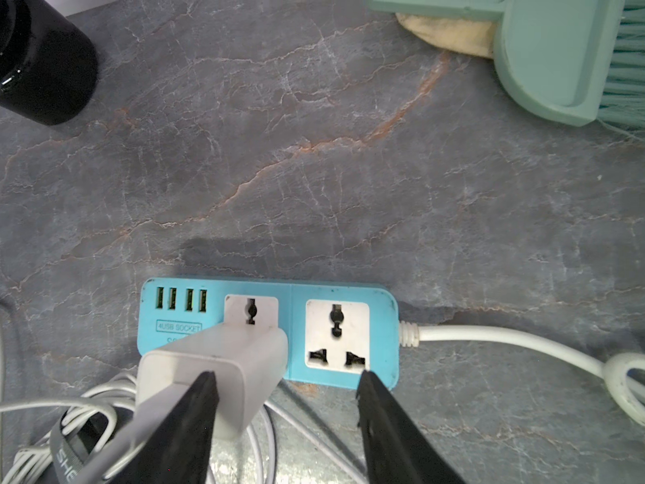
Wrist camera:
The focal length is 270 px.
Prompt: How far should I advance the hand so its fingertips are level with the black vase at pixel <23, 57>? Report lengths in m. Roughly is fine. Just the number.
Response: 0.18

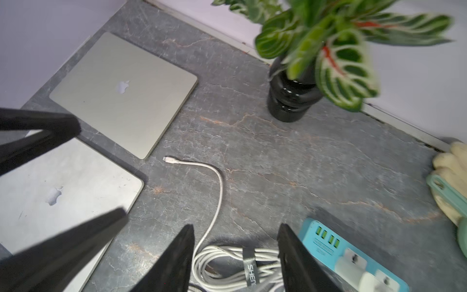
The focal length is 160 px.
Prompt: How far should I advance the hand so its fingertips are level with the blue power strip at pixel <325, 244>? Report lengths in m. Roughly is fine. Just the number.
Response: 0.11

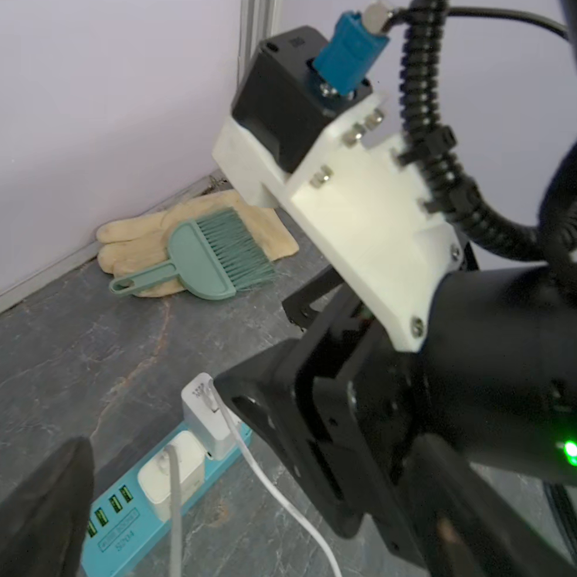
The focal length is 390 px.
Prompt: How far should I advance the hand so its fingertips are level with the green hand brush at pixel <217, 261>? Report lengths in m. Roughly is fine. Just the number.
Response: 0.38

